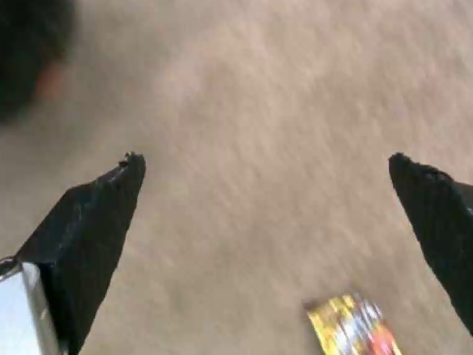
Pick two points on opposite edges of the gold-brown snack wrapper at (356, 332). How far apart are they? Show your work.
Actual span ≈ 7.4 cm
Edge pixels: (321, 348), (383, 321)
Span in pixels = √((383 − 321)² + (348 − 321)²) = 68 px
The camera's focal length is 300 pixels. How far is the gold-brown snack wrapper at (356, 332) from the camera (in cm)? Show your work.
Distance from the camera = focal length × actual span / span in pixels = 300 × 7.4 / 68 = 32.6 cm
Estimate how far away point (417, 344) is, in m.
0.321
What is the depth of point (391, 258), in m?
0.359
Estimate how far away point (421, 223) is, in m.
0.104
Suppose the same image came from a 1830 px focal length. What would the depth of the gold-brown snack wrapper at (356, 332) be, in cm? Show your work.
Distance from the camera = focal length × actual span / span in pixels = 1830 × 7.4 / 68 = 199.1 cm
